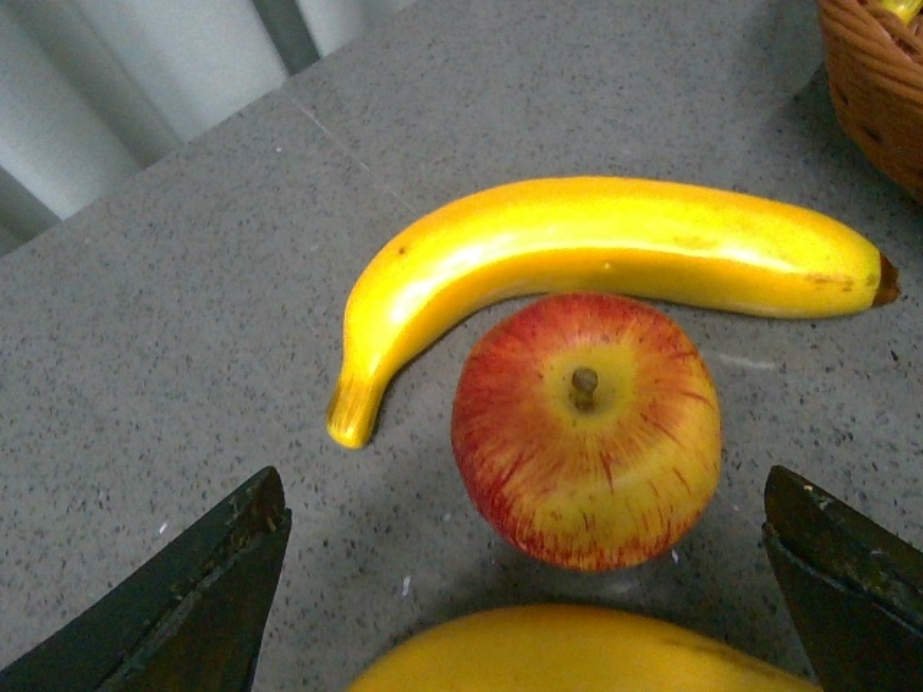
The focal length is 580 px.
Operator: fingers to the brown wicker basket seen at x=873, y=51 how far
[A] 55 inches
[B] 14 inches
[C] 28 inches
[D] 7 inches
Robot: D
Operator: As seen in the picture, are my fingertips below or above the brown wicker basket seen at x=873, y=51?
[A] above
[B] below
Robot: B
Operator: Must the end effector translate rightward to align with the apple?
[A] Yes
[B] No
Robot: A
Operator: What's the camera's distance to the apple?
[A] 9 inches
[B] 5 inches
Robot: B
